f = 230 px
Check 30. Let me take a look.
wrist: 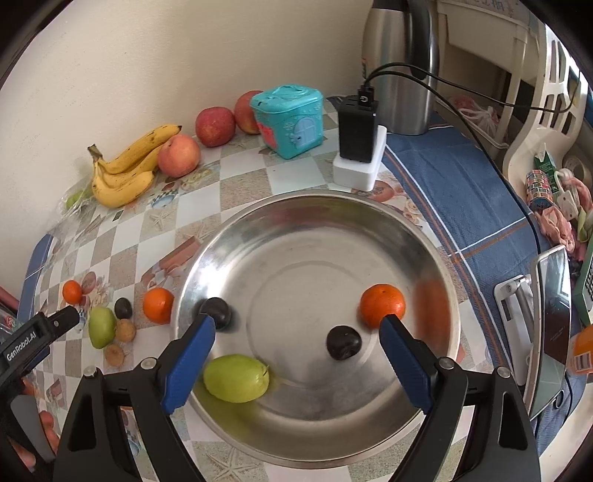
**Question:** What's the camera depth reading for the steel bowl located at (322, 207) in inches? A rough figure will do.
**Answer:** Roughly 8 inches.

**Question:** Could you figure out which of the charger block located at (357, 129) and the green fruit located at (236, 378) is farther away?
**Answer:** The charger block is deeper.

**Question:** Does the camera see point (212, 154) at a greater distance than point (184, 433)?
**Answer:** Yes

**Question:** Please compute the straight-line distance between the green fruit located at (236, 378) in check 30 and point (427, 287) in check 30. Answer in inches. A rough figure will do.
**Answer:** Roughly 6 inches in a straight line.

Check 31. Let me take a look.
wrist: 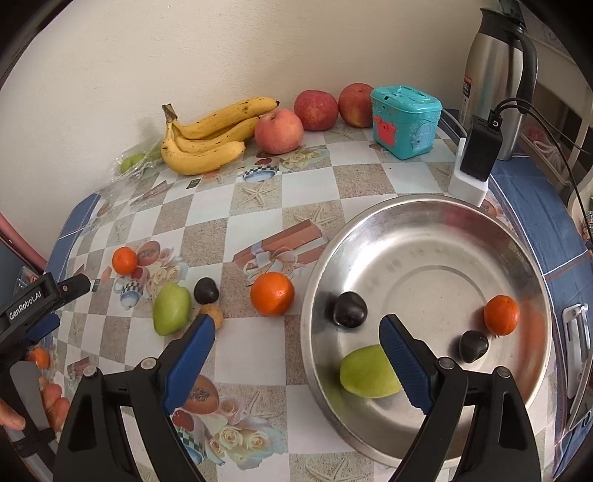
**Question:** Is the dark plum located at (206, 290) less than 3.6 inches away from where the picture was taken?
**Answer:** No

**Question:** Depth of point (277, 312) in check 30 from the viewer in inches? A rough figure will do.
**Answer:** 8 inches or so.

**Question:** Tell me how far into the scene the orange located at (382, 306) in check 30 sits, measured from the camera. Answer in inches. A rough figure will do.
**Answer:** It's roughly 6 inches from the lens.

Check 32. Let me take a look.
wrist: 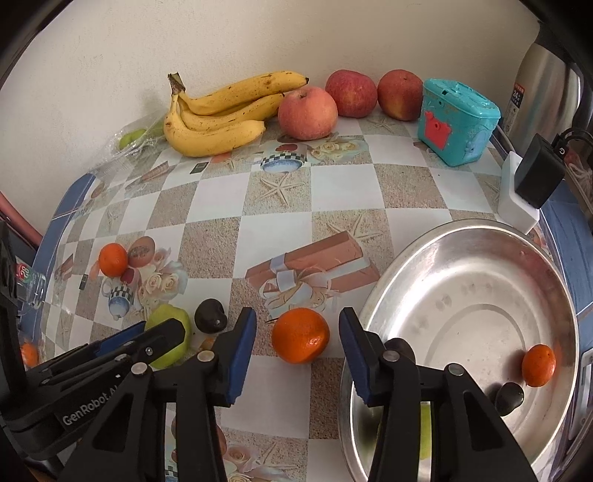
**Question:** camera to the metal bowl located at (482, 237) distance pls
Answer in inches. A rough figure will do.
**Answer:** Depth: 5 inches.

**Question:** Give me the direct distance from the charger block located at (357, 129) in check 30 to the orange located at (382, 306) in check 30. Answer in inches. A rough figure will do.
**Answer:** Somewhere around 6 inches.

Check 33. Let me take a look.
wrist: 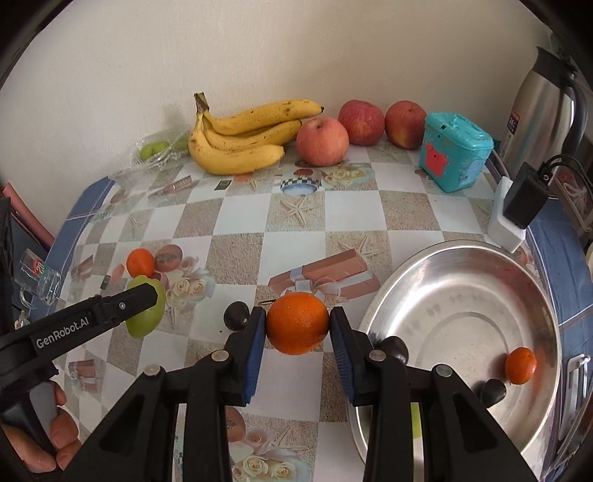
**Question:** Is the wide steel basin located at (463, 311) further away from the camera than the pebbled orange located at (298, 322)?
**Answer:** Yes

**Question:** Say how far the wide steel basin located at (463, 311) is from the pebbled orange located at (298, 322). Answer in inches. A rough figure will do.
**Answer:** 7 inches

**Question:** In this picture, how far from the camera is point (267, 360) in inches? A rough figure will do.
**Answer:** Close to 7 inches.

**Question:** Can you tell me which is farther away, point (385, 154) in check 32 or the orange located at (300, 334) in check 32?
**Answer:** Point (385, 154) in check 32 is the farther one.

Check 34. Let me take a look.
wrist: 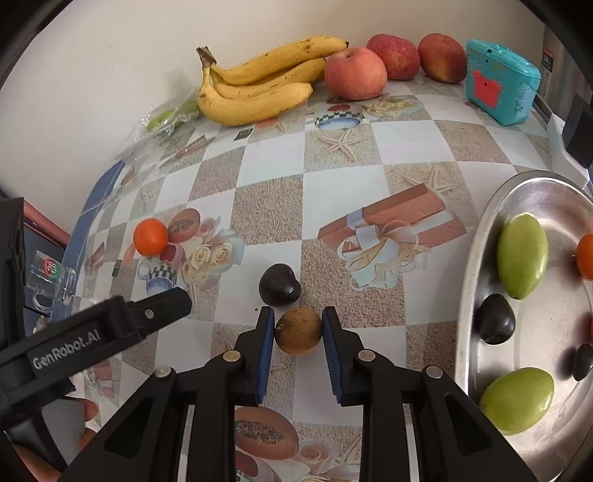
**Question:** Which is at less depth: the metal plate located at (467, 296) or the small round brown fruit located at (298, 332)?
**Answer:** The metal plate, it seems.

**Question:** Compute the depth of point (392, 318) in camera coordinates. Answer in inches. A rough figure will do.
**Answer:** Approximately 5 inches.

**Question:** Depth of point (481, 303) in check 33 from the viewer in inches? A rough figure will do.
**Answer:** I'd say 6 inches.

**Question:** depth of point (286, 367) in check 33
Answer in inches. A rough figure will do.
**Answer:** Somewhere near 7 inches.

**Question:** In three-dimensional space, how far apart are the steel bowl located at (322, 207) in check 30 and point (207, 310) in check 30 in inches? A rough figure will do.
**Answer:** Approximately 5 inches.

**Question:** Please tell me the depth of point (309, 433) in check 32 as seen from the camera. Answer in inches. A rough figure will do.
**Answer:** 5 inches or so.

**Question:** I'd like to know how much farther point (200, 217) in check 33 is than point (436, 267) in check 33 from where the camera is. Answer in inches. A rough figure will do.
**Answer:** Point (200, 217) in check 33 is farther by 4 inches.

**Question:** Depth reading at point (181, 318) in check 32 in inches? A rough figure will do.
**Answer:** It's about 6 inches away.

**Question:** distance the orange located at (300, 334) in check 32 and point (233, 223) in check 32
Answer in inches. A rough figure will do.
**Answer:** My estimate is 5 inches.

